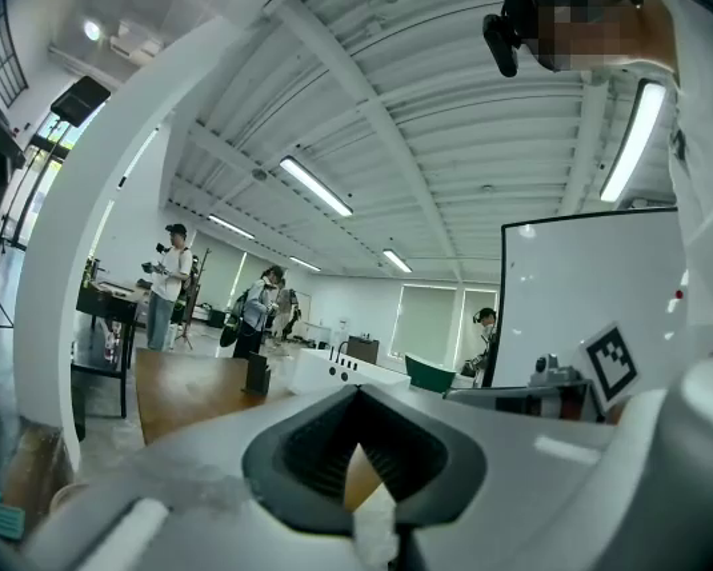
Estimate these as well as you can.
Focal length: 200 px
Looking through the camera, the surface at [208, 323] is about 4.70 metres away.
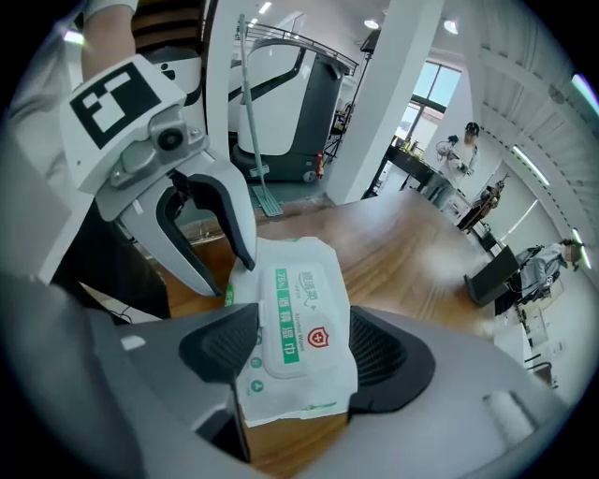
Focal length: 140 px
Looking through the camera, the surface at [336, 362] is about 0.08 metres away.
